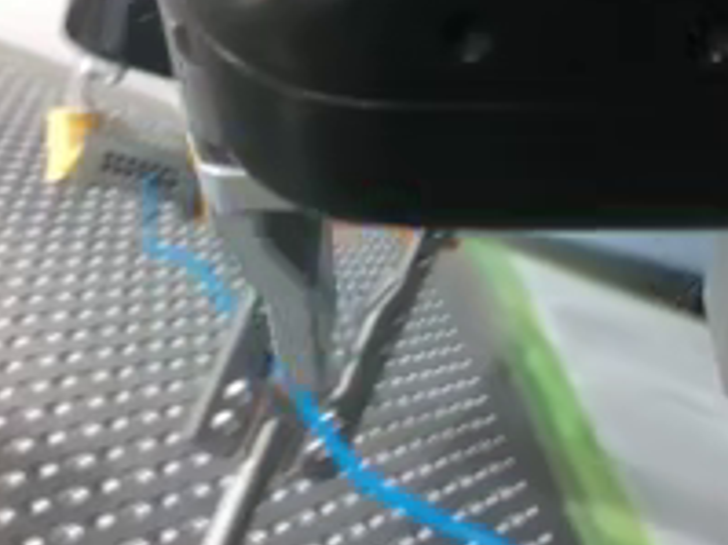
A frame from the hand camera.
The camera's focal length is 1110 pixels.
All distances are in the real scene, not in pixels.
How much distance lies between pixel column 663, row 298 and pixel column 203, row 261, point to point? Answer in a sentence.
The real-world distance between pixel column 663, row 298 and pixel column 203, row 261 is approximately 51.3 centimeters.

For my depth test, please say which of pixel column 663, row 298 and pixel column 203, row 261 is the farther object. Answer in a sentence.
Of pixel column 663, row 298 and pixel column 203, row 261, the one with the larger depth is pixel column 663, row 298.

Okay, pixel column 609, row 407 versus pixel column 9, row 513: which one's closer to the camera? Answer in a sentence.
Depth-wise, of pixel column 609, row 407 and pixel column 9, row 513, the nearer is pixel column 9, row 513.

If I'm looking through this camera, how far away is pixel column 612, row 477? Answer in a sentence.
Along the camera's viewing axis, pixel column 612, row 477 is 54.4 centimeters out.

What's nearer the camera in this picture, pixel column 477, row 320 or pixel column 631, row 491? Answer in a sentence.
Of pixel column 631, row 491 and pixel column 477, row 320, the one nearer the lens is pixel column 631, row 491.

